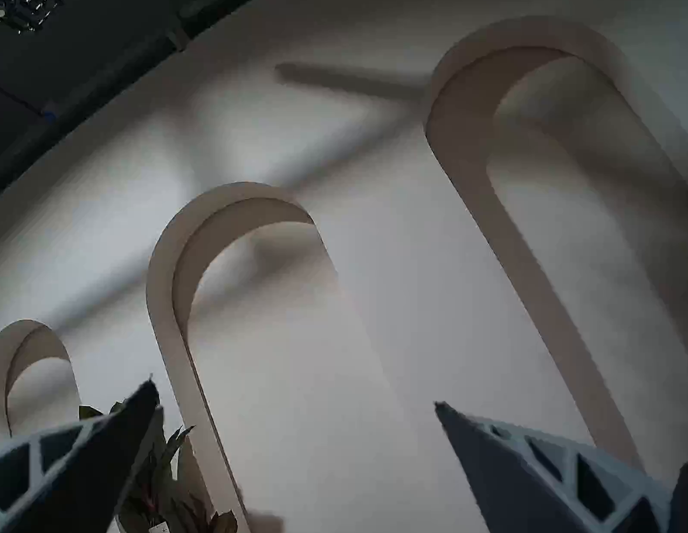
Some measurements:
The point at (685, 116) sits 132 cm from the camera.
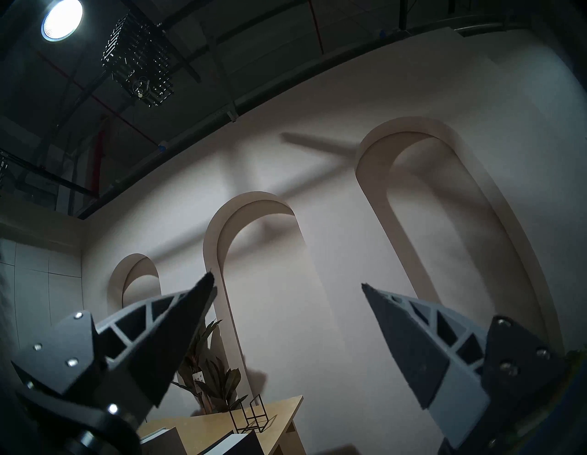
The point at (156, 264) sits 185 cm from the camera.
